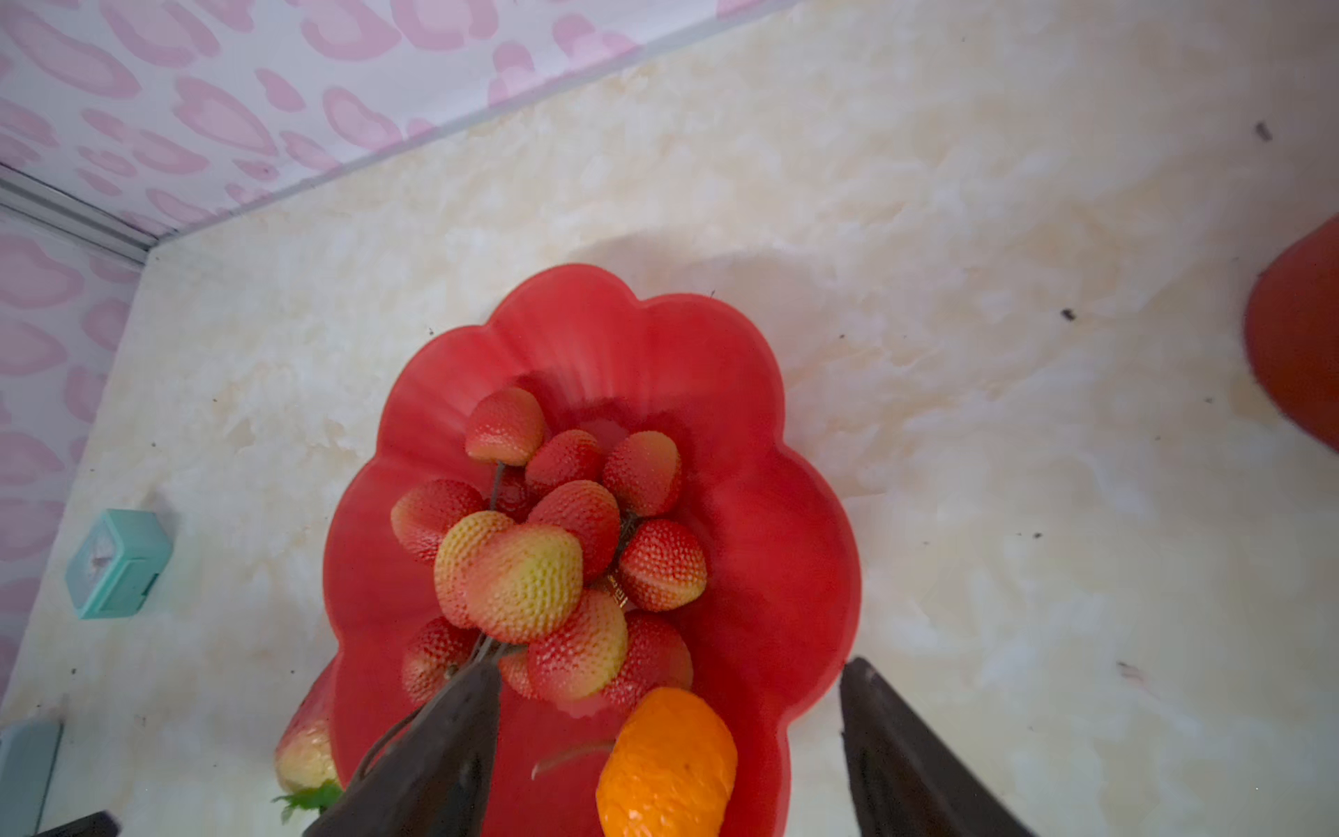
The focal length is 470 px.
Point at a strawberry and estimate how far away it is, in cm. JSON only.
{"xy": [579, 507], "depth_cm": 18.4}
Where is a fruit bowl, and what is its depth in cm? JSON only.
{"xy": [667, 364], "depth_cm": 21.7}
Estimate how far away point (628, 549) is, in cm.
19.5
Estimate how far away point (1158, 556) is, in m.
0.164
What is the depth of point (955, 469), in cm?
19.3
